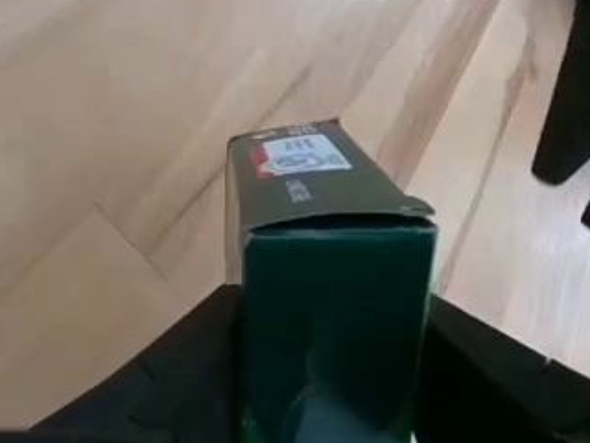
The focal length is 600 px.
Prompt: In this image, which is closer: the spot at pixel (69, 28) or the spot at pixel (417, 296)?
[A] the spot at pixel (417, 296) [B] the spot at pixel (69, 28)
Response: [A]

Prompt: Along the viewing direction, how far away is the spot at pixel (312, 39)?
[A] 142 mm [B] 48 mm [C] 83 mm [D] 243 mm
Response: [D]

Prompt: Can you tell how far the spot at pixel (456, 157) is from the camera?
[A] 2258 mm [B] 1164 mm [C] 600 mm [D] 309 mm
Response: [D]

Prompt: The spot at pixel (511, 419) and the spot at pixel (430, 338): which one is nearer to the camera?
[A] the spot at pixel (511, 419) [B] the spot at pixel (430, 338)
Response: [A]

